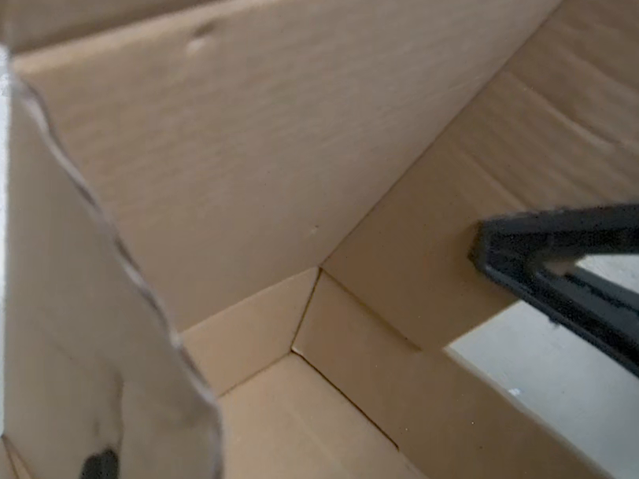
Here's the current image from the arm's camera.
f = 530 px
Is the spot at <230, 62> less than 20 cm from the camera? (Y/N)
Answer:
Y
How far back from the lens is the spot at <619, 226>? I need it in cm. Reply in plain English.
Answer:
The distance between the lens and the spot at <619, 226> is 17.2 cm.
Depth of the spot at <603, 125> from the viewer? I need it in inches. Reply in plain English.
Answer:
Seen from the camera, the spot at <603, 125> lies at a depth of 6.6 in.
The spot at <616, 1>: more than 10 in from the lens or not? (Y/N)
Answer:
N
